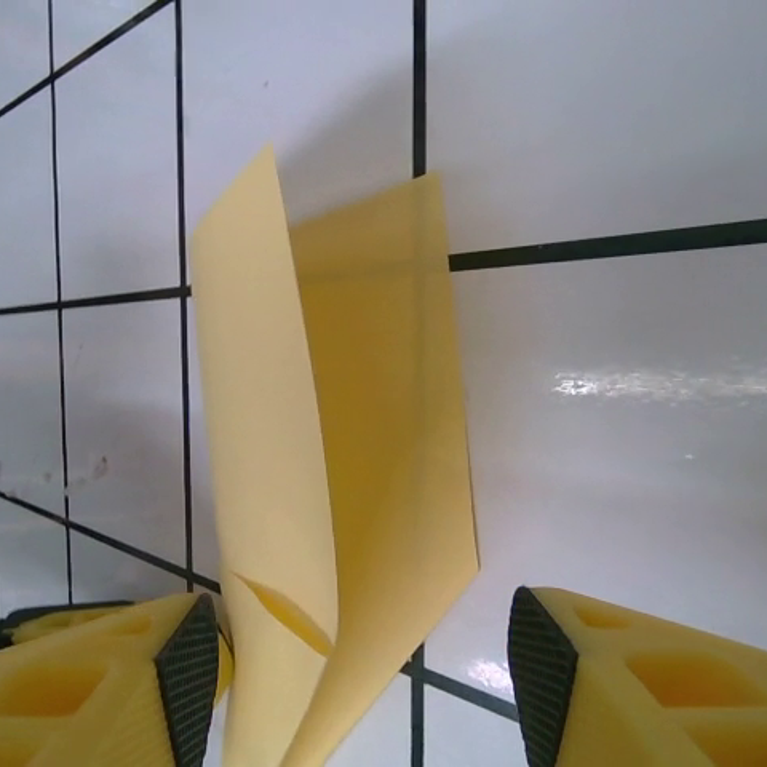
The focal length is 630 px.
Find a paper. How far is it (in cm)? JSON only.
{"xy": [326, 326], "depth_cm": 17.1}
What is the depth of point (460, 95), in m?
0.140
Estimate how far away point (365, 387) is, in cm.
16.3
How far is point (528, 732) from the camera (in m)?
0.085
